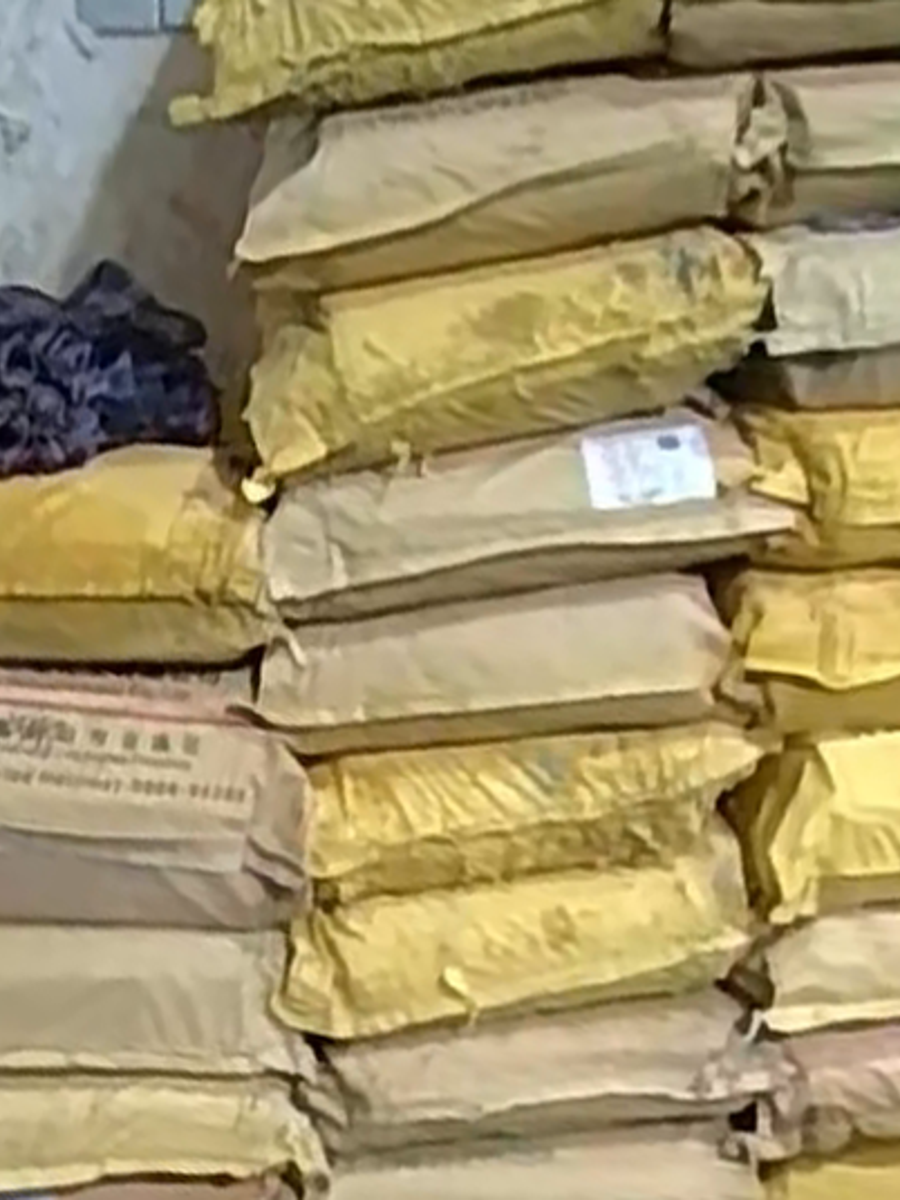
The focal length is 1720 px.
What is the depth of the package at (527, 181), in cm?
136.1
